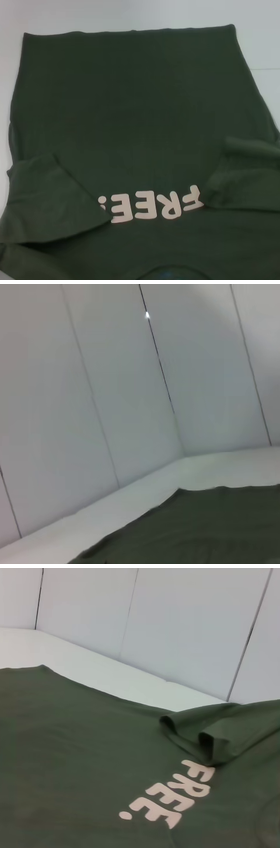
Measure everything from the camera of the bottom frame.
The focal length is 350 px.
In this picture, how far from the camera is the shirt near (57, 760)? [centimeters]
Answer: ~44.0 centimeters
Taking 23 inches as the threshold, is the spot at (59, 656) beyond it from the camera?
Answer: Yes
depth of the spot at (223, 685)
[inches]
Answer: ~38.4 inches
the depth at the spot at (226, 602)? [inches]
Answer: ~37.2 inches
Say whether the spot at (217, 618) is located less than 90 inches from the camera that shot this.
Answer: Yes
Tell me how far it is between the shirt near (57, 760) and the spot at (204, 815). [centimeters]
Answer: ~18.6 centimeters
